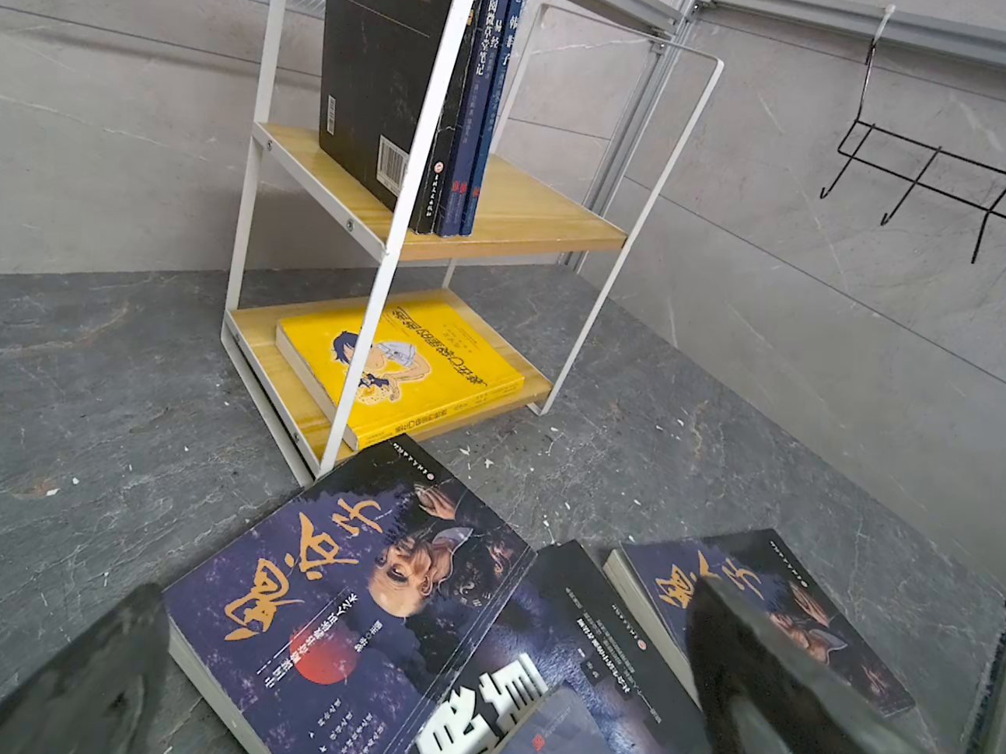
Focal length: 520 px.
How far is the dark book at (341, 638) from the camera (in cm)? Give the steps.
Actual size ≈ 21.1 cm
Edges: (229, 728), (497, 516)
Size in pixels = √((497 - 229)² + (728 - 516)²) = 342 px
Depth = focal length × actual size / size in pixels = 520 × 21.1 / 342 = 32.1 cm
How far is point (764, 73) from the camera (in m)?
0.776
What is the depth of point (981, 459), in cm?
63.3
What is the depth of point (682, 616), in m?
0.396
